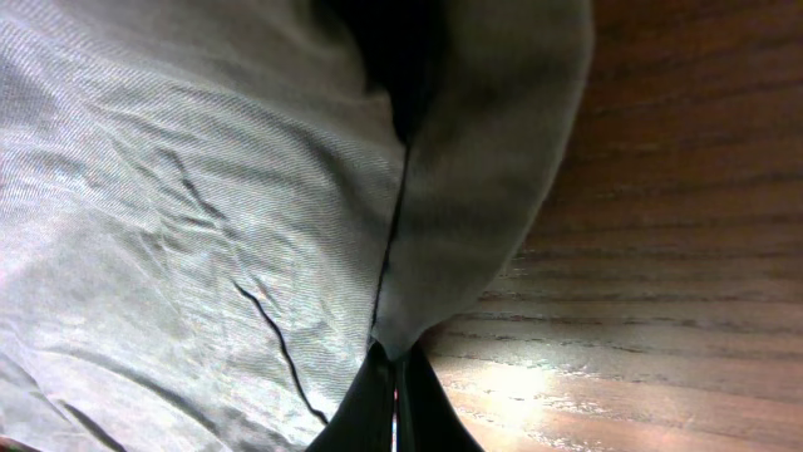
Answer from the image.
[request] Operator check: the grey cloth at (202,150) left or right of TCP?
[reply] Looks like left.
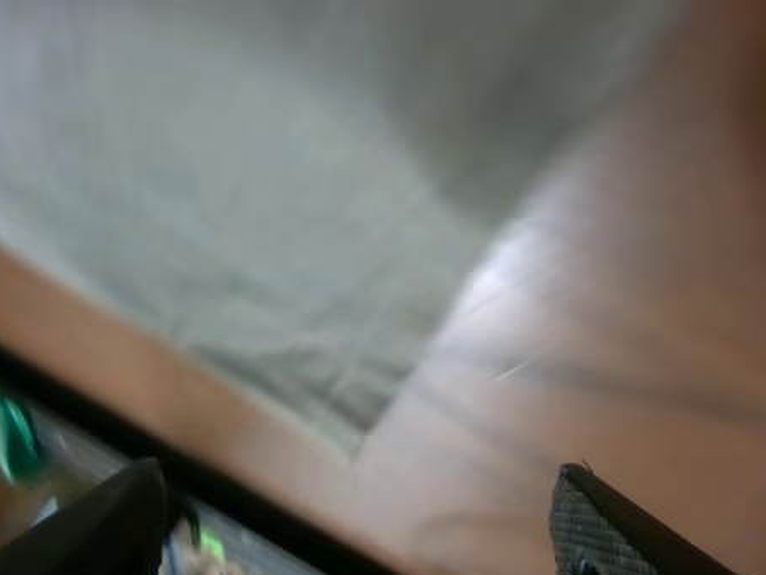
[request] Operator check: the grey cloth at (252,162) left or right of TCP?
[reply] Looks like left.
